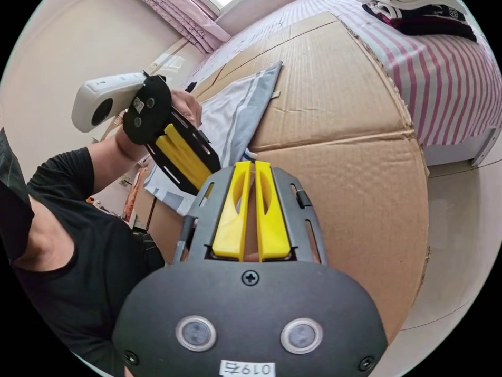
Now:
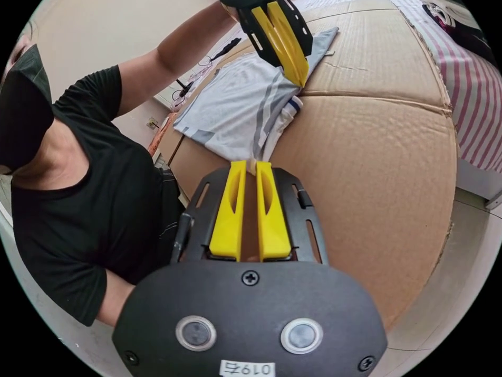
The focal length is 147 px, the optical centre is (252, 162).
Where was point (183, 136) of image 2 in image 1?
[155, 199]
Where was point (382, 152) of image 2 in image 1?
[344, 205]
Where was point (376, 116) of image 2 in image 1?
[332, 164]
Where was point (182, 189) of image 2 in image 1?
[166, 257]
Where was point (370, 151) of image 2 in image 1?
[332, 206]
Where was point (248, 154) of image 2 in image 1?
hidden
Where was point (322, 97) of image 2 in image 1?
[276, 152]
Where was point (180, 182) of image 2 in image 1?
[161, 250]
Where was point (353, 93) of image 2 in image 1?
[305, 141]
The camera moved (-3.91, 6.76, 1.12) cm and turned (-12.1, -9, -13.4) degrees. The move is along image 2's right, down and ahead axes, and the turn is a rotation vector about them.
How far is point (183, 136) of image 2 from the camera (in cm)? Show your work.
In image 1: (155, 199)
Lens distortion: too large to triangulate
Depth: about 73.0 cm
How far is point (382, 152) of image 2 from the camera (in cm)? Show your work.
In image 1: (344, 205)
Lens distortion: too large to triangulate
Depth: about 15.7 cm
